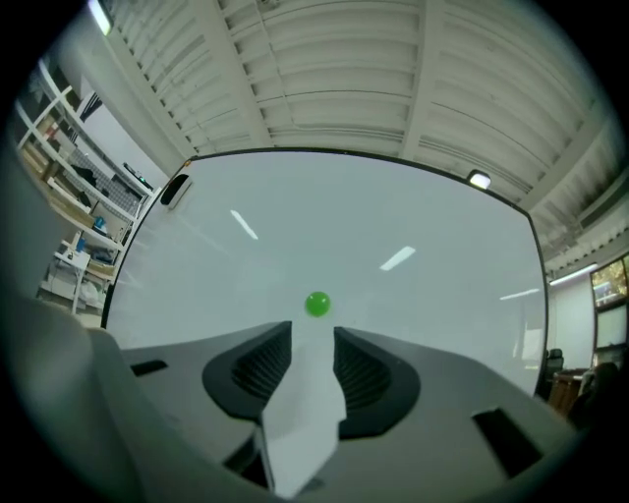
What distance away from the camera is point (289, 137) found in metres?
1.459

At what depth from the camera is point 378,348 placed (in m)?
0.063

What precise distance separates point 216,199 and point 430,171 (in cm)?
49.3

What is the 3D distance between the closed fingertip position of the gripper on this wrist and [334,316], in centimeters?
8.5

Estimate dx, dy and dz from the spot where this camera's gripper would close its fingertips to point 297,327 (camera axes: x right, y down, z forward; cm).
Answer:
(-1.4, 4.8, 7.1)

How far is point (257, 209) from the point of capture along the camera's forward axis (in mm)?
265

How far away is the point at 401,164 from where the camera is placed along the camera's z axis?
276 millimetres

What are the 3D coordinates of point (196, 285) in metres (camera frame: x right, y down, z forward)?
(-0.208, 0.063, 0.219)

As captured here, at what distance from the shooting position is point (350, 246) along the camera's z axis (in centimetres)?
21.3

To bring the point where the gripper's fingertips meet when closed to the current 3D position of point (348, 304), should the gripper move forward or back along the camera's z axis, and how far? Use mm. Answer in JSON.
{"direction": "forward", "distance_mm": 76}

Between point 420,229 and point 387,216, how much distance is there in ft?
0.189

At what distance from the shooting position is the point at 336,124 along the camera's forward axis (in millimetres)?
1189

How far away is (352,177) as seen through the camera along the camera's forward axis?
27.1 centimetres

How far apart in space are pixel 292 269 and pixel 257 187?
20.1 cm

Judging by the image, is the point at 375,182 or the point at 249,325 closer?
the point at 249,325

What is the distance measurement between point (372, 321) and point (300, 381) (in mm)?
120

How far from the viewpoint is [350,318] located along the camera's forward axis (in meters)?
0.175

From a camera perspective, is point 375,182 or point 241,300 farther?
point 375,182

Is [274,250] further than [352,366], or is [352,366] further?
[274,250]

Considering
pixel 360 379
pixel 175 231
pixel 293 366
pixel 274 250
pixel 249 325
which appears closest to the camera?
pixel 360 379

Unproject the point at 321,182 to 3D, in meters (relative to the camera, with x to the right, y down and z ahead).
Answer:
(0.016, -0.131, 0.273)

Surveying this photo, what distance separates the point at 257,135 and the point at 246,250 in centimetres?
176.9

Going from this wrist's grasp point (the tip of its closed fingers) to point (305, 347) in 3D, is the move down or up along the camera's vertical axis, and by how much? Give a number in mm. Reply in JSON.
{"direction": "down", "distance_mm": 70}

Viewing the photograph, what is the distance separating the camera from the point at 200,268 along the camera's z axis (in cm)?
23.1

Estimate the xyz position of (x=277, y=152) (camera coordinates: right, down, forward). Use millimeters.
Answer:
(-94, -252, 342)

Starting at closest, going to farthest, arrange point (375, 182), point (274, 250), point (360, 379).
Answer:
point (360, 379), point (274, 250), point (375, 182)

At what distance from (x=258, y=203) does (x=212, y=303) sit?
0.194m
